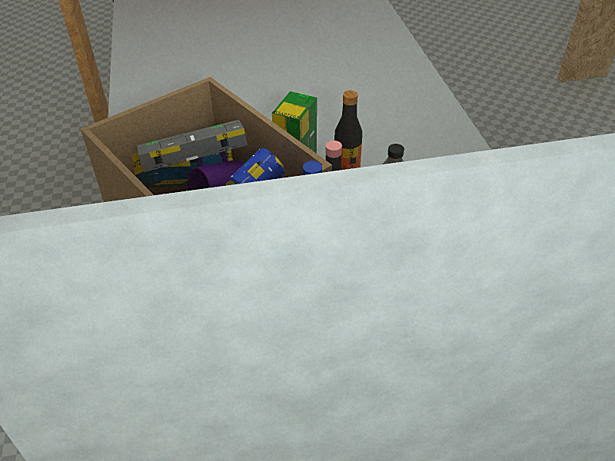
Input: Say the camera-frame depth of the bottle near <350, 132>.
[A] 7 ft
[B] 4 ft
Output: B
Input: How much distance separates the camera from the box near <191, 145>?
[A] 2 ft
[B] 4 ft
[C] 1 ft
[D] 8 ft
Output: B
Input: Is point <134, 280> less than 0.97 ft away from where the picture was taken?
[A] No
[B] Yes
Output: A
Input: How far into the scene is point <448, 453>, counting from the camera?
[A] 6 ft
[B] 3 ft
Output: B
